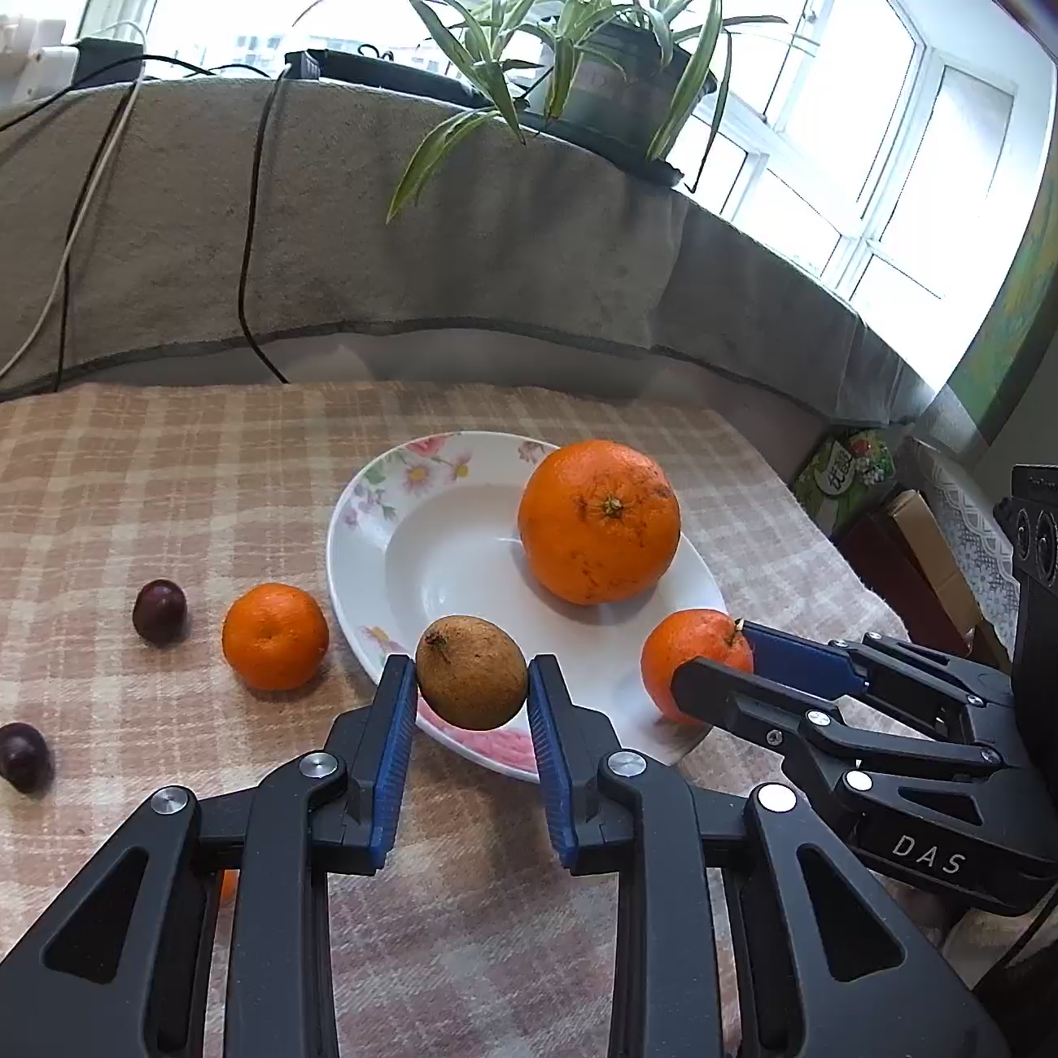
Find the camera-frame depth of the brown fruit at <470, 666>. 4.4 inches
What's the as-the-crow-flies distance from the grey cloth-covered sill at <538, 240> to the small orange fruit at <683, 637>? 11.2 inches
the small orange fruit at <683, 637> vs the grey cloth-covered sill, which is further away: The grey cloth-covered sill
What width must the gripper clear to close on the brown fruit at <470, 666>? 1.0 inches
